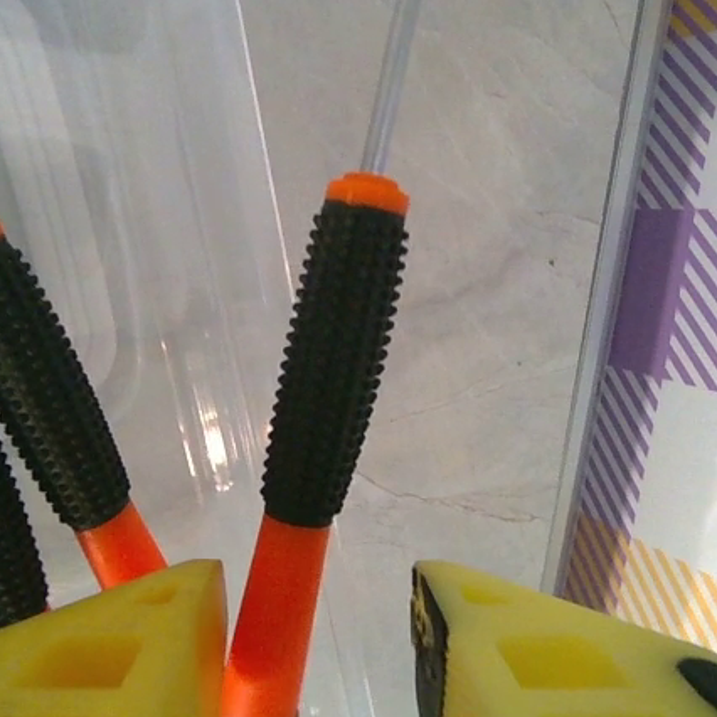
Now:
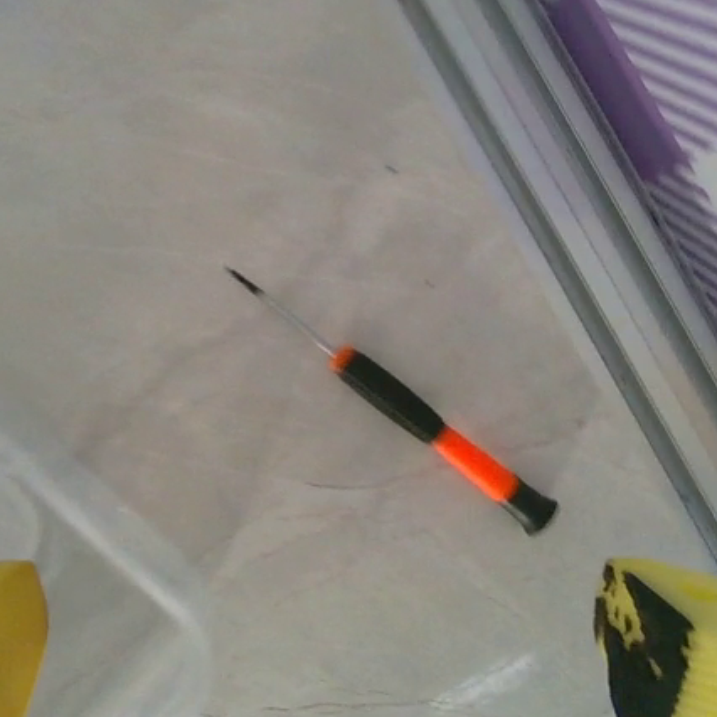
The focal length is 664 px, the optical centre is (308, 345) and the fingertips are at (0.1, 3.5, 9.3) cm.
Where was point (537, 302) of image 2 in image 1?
[561, 419]
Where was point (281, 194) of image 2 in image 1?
[481, 221]
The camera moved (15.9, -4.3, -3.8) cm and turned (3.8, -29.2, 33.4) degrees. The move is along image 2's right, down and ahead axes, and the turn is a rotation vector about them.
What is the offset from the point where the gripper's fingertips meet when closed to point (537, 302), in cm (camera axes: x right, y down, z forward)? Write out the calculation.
In image 1: (561, 419)
Lens distortion: small
With the camera's turn undone = (561, 419) rotated by (-3.8, 29.2, -33.4) degrees = (1092, 156)
Disparity in x = 1092 - 537 = 555 px
Pixels from centre = 1092 - 308 = 784 px
Depth = (focal length × move right - pixels from centre × move ahead) / disparity = (664 × 15.9 - 784 × (-3.8)) / 555 = (10557.6 - (-2979.2)) / 555 = 13536.8 / 555 = 24.4 cm
Right of the camera = (x - centre x) × depth / focal length = (537 - 308) × 24.4 / 664 = 8.4 cm
Down from the camera = (y - centre y) × depth / focal length = (302 - 345) × 24.4 / 664 = -1.6 cm
From the fingertips = (right, down, depth) - fingertips = (8.4, -1.6, 24.4) - (0.1, 3.5, 9.3) = (8.3, -5.1, 15.1) cm
Between the fingers? no
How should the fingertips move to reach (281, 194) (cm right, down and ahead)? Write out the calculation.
In image 1: (481, 221)
Lens distortion: small
With the camera's turn undone = (481, 221) rotated by (-3.8, 29.2, -33.4) degrees = (782, 29)
Disparity in x = 782 - 281 = 501 px
Pixels from centre = 782 - 308 = 474 px
Depth = (focal length × move right - pixels from centre × move ahead) / disparity = (664 × 15.9 - 474 × (-3.8)) / 501 = (10557.6 - (-1801.2)) / 501 = 12358.8 / 501 = 24.7 cm
Right of the camera = (x - centre x) × depth / focal length = (281 - 308) × 24.7 / 664 = -1.0 cm
Down from the camera = (y - centre y) × depth / focal length = (194 - 345) × 24.7 / 664 = -5.6 cm
From the fingertips = (right, down, depth) - fingertips = (-1.0, -5.6, 24.7) - (0.1, 3.5, 9.3) = (-1.1, -9.1, 15.4) cm
Between the fingers? no
